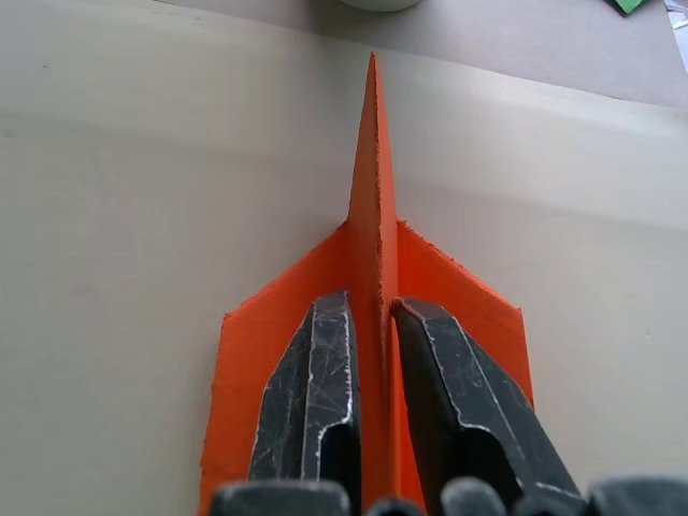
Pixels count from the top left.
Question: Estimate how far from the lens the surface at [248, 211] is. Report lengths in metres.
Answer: 0.169 metres

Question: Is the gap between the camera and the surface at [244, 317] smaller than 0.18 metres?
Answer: yes

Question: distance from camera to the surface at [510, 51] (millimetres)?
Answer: 234 millimetres

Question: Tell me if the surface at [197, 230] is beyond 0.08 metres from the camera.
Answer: yes

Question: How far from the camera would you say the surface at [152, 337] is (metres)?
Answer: 0.143 metres

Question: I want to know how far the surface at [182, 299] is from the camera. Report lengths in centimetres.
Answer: 15.0 centimetres

